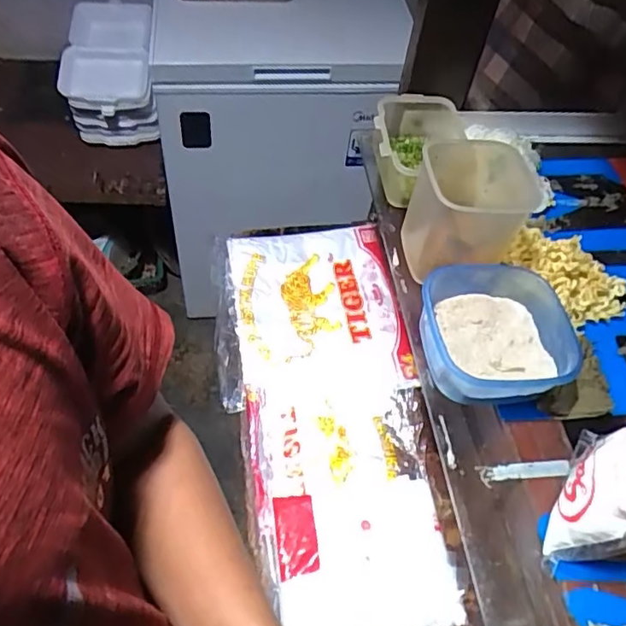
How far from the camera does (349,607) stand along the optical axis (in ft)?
1.691

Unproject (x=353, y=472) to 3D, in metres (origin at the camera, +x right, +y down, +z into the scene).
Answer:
(0.040, 0.162, 0.596)

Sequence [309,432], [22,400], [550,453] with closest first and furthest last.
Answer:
[22,400], [550,453], [309,432]

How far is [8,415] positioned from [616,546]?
0.383m

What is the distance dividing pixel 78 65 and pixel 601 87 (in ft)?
3.376

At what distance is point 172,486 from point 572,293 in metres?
0.406

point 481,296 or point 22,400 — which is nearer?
point 22,400

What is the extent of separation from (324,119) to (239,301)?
669 mm

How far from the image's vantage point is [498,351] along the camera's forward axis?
52.0 cm

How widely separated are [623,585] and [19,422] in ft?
1.393

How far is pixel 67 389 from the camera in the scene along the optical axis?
26.8 cm

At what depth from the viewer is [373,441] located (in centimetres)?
61.9

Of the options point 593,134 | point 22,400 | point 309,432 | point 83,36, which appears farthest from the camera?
point 83,36

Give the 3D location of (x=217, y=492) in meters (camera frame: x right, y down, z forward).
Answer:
(-0.068, 0.128, 0.418)

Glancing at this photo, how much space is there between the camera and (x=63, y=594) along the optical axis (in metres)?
0.247

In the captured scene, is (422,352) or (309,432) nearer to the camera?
(422,352)

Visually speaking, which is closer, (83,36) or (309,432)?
(309,432)

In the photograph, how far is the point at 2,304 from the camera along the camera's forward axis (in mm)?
235

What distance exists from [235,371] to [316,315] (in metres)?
0.122

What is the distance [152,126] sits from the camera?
127.7cm

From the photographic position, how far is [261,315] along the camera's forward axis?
2.312 feet

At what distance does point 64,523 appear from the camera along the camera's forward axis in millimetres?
248

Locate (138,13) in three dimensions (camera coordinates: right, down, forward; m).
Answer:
(-0.397, -0.683, 1.308)
